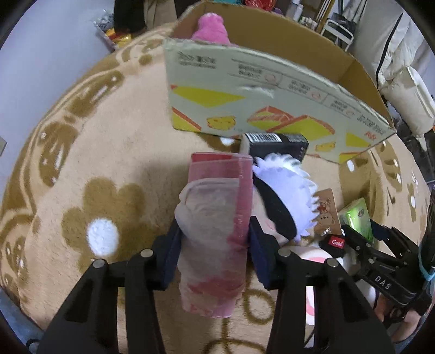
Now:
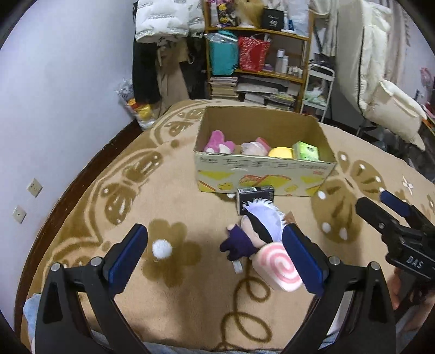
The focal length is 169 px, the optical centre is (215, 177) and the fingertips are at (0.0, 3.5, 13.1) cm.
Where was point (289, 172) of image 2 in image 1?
[338, 121]
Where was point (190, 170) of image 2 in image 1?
[162, 94]
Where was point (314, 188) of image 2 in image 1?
[350, 154]
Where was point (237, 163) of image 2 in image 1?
[260, 77]
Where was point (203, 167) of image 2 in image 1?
[182, 78]
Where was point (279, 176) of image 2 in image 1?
[323, 123]
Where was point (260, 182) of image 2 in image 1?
[286, 126]
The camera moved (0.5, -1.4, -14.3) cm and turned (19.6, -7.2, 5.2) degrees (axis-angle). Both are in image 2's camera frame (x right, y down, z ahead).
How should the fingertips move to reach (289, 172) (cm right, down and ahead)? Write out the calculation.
Same point in image 1: (338, 121)
Lens distortion: too large to triangulate
Estimated depth: about 26.0 cm
Right of the camera: about 12.2 cm
Down from the camera: about -0.9 cm
Offset = (right, down, depth) - fingertips = (12.2, -0.9, 26.0) - (0.0, 3.5, 13.1) = (12.2, -4.4, 12.9) cm
If I closed now, would that point be between the fingertips? no
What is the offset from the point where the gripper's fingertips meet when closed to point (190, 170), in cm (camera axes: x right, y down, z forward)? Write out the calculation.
Same point in image 1: (162, 94)
Lens distortion: too large to triangulate
Estimated depth: about 36.6 cm
Right of the camera: about -5.3 cm
Down from the camera: about -1.7 cm
Offset = (right, down, depth) - fingertips = (-5.3, -1.7, 36.6) - (0.0, 3.5, 13.1) = (-5.3, -5.2, 23.5) cm
If I closed now, would that point be between the fingertips? no
